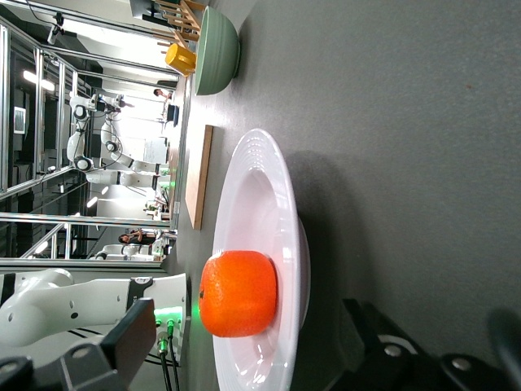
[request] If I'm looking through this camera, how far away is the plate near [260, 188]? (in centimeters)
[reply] 27.0 cm.
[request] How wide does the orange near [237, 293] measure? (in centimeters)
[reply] Around 6.1 cm, I'd say.
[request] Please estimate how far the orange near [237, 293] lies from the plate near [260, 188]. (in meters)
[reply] 0.089 m
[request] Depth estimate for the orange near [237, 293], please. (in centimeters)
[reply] The camera is 23.1 cm from the orange near [237, 293].
